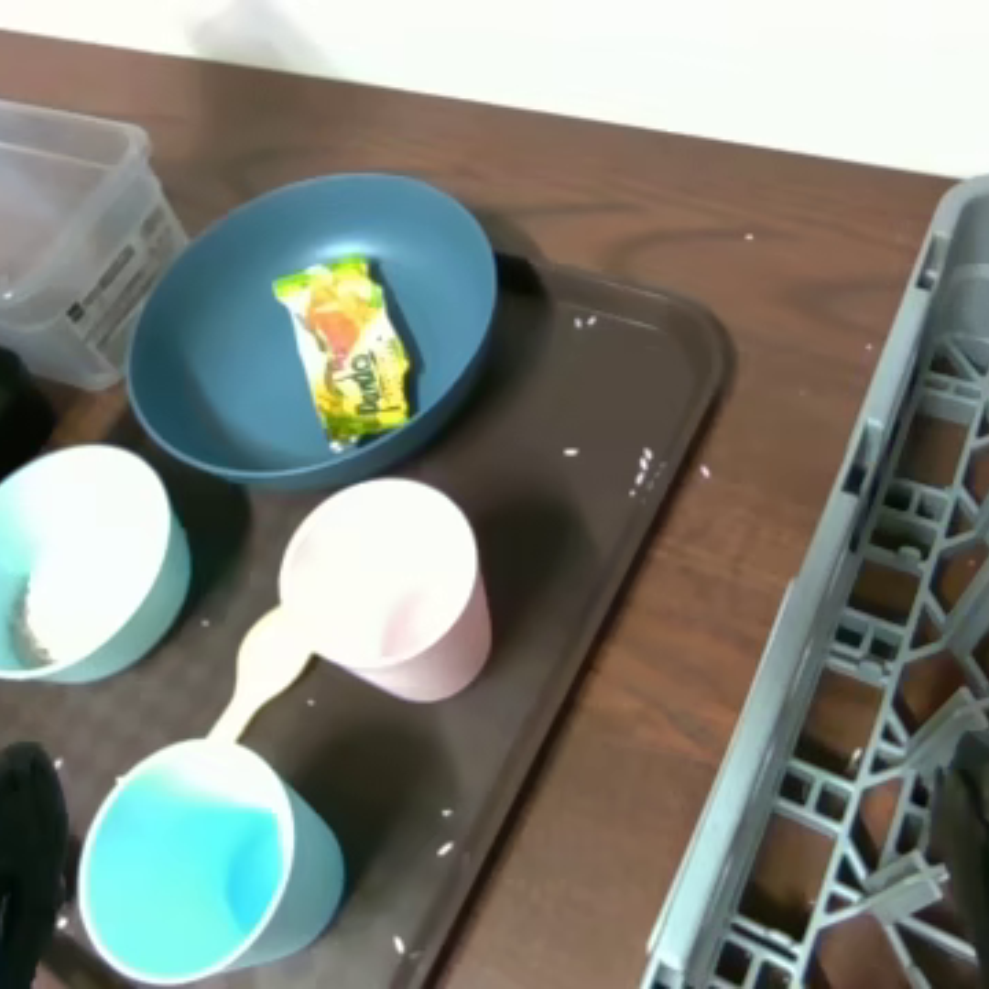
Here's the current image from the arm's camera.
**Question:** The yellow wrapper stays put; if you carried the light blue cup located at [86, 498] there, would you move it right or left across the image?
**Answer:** Right.

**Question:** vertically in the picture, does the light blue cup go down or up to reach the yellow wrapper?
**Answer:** Up.

